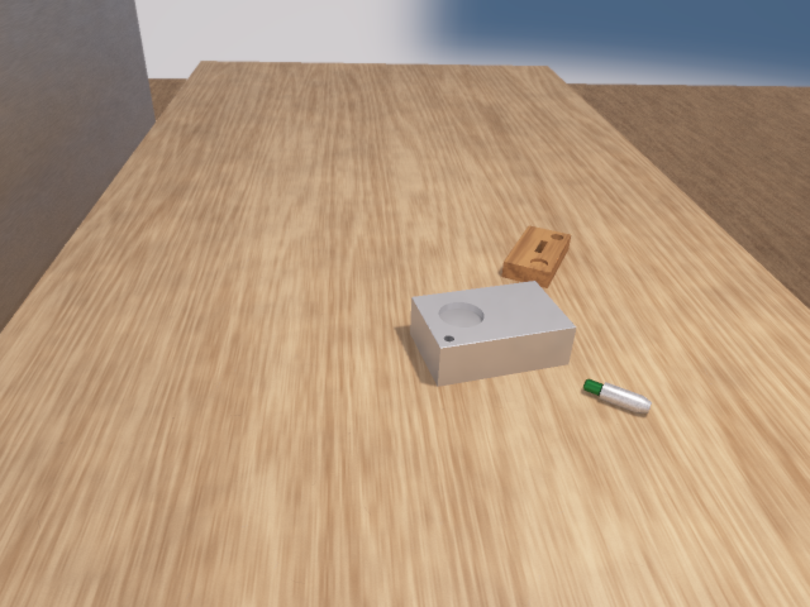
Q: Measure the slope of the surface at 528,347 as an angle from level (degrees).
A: about 90 degrees
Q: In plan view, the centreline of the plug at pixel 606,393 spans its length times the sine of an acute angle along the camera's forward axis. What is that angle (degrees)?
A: about 32 degrees
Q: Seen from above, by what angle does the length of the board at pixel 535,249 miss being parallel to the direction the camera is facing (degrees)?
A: about 23 degrees
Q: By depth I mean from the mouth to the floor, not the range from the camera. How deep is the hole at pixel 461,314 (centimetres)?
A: about 0.6 centimetres
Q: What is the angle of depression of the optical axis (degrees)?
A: about 33 degrees
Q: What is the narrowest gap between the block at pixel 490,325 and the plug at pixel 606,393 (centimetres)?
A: about 3.0 centimetres
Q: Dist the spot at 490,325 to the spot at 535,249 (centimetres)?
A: about 18.0 centimetres
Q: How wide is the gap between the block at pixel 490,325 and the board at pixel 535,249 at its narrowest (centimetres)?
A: about 5.4 centimetres
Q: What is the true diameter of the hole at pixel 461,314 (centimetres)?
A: about 3.6 centimetres
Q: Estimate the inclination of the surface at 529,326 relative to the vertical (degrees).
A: about 89 degrees
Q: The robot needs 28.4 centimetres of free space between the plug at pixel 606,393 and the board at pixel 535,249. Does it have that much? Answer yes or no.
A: no
